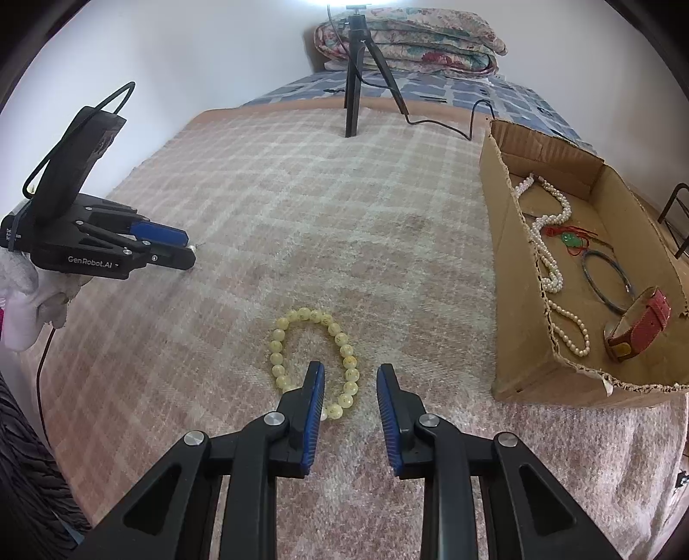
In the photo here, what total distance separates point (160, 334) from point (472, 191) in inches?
11.70

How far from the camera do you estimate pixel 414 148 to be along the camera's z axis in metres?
0.275

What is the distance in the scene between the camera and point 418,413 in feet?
0.269

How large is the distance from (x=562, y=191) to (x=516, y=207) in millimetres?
199

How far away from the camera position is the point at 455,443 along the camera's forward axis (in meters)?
0.065

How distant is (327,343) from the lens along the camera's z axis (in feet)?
0.502

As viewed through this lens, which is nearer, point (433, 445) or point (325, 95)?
point (433, 445)

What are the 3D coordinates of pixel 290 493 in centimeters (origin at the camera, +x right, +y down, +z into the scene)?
(-2.9, 9.9, 10.7)

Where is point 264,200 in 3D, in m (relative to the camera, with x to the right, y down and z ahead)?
(-0.080, -0.096, 0.237)

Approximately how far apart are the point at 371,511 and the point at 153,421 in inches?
5.79

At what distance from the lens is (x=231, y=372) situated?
14.7 cm

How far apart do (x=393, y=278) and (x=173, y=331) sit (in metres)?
0.163

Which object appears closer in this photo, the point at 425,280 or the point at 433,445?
the point at 433,445

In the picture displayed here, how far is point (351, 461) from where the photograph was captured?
0.378ft

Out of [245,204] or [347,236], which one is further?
[245,204]

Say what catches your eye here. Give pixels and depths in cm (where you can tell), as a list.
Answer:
- red watch [641,323]
- black tripod [357,73]: 26.6 cm
- pearl necklace [547,254]
- cable [448,126]
- yellow bead bracelet [316,359]
- green pendant [570,239]: 17.1 cm

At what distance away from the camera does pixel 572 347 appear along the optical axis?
12.0 centimetres

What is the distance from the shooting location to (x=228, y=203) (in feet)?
0.802
